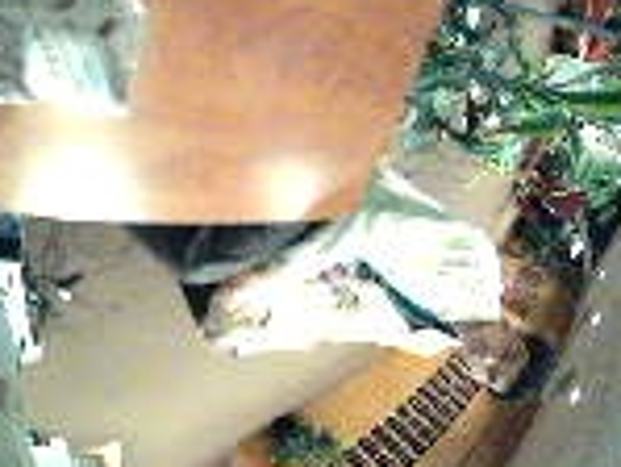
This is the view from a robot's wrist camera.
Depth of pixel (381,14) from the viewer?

31.5 centimetres

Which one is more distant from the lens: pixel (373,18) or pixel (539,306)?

Pixel (539,306)

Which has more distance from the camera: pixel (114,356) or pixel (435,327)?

Pixel (114,356)

